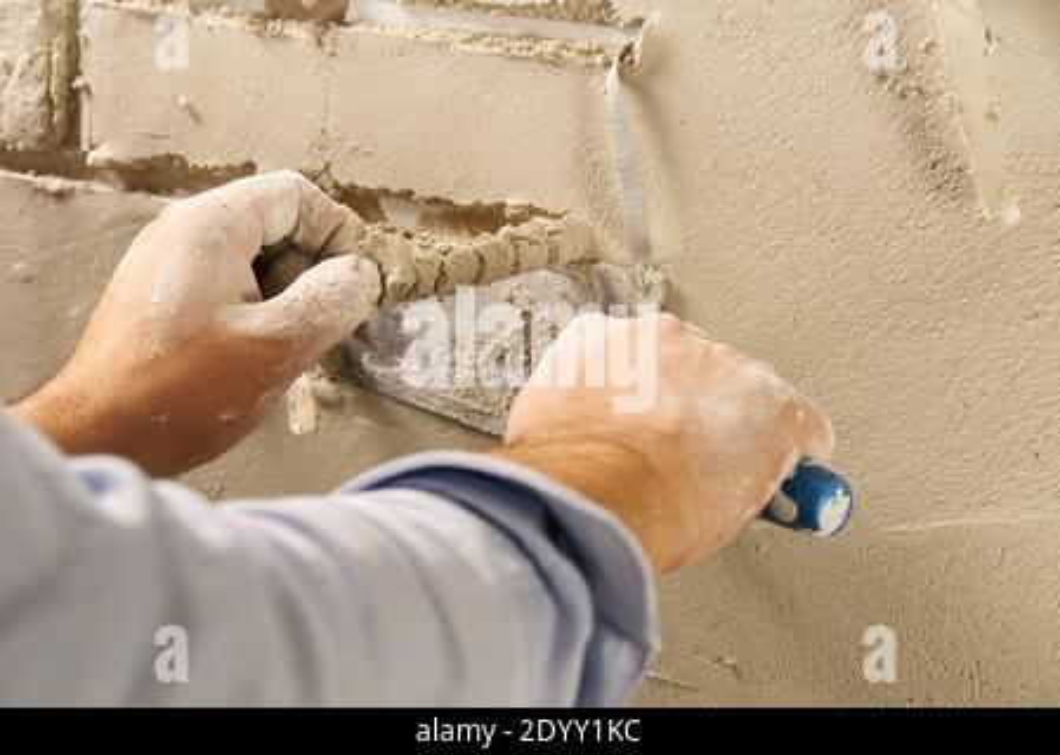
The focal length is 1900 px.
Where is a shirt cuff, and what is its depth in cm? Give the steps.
Location: (551, 517)
Edges: (411, 456), (655, 598)
Size in the image = √((655 - 411)² + (598 - 456)²) = 282 px
Real size ≈ 9.5 cm
Depth = focal length × real size / size in the image = 1900 × 9.5 / 282 = 64.0 cm
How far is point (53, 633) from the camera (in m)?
0.552
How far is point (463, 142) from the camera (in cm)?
94.1
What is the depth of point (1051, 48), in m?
0.790
